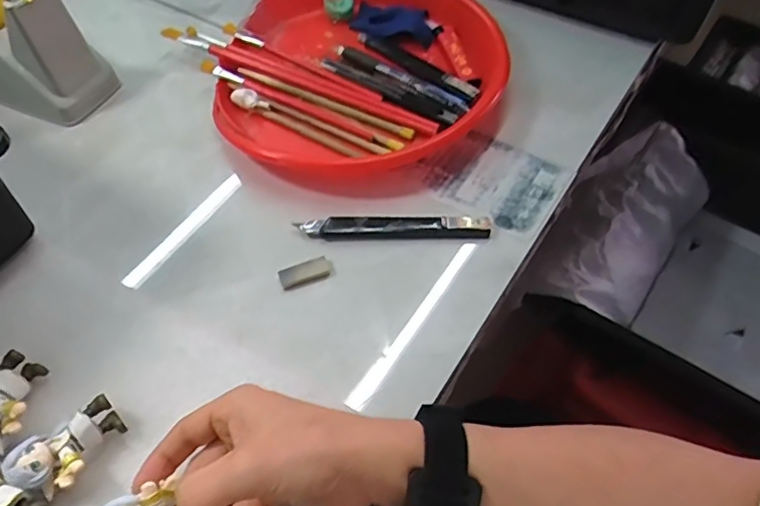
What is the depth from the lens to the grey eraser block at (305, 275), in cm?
40.2
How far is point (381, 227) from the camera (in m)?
0.409
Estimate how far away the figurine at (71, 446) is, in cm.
32.5
